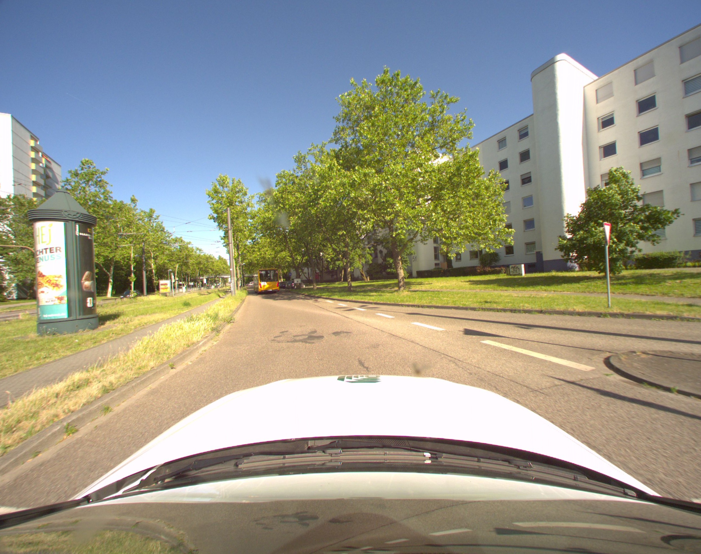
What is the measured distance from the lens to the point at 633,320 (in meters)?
7.31

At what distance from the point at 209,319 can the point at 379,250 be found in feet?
151

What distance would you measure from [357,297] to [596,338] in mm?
13457

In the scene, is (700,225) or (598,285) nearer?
(598,285)

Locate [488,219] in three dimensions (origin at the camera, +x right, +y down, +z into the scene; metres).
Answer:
(9.28, -3.86, 18.30)

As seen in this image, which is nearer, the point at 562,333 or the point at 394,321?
the point at 562,333

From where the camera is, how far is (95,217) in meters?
10.4

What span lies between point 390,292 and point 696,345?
1596 cm

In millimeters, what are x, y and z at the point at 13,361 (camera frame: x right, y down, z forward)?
(-7866, 1948, 6041)

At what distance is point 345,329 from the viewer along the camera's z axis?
8.01 metres

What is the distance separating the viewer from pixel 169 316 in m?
12.9

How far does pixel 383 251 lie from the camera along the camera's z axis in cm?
5870

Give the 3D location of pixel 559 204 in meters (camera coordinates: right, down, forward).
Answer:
(19.60, -6.70, 25.24)

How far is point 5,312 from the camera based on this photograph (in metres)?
30.7

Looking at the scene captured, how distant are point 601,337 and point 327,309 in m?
10.8

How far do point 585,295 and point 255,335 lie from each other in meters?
14.1

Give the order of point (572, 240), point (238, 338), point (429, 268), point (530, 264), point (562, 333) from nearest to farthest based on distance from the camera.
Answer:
point (562, 333), point (238, 338), point (572, 240), point (530, 264), point (429, 268)

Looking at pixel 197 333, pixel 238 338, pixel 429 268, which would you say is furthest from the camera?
pixel 429 268

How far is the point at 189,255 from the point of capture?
175 ft

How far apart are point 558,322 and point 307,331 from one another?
7.19 metres

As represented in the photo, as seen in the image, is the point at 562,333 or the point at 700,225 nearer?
the point at 562,333

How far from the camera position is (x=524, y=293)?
1506 centimetres

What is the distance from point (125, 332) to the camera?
8957 mm
